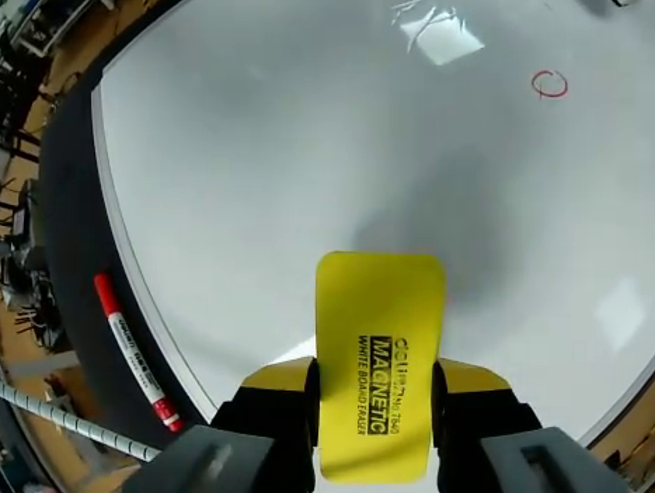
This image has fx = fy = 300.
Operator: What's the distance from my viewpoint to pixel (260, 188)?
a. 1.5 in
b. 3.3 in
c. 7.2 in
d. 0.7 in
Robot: c
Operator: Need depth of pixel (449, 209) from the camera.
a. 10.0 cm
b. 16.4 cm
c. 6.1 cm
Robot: b
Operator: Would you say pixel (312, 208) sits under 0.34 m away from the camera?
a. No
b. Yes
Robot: b
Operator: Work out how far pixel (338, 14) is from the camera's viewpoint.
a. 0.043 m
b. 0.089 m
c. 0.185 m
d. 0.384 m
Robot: c
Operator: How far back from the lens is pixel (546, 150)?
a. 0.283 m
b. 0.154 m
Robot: b
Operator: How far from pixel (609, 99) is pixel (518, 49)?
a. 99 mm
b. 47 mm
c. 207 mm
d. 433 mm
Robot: a
